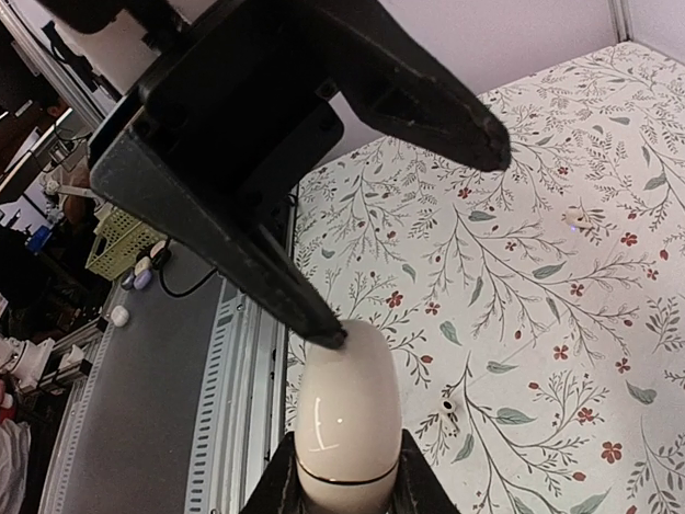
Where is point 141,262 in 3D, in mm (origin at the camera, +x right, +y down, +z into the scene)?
(-453, 13, 763)

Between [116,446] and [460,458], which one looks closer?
[460,458]

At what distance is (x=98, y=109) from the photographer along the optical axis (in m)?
0.59

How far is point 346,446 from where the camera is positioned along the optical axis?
6.1 centimetres

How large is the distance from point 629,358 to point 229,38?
1.057 feet

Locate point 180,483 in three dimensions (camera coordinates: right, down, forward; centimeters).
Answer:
(-18.7, 26.2, 34.9)

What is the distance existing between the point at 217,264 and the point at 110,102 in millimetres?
747

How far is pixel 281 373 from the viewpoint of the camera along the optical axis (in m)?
0.40

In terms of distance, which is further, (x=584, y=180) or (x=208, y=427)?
(x=208, y=427)

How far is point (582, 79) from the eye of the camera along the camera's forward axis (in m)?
0.47

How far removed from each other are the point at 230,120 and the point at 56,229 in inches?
156.40

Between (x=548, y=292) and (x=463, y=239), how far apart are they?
118 millimetres

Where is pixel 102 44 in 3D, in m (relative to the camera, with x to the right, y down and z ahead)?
(-0.079, -0.069, 0.091)

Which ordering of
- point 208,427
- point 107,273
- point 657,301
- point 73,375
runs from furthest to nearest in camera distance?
point 107,273 → point 73,375 → point 208,427 → point 657,301

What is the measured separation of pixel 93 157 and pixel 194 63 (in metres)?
0.04

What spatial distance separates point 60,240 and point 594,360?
4072 millimetres

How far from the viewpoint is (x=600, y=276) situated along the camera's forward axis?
28.1cm

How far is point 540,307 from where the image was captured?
296 mm

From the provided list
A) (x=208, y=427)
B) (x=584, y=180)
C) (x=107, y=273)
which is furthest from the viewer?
(x=107, y=273)

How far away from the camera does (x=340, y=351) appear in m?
0.08

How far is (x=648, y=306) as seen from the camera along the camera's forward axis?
0.24 m

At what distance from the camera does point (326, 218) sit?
546mm

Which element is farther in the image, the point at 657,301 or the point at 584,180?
the point at 584,180
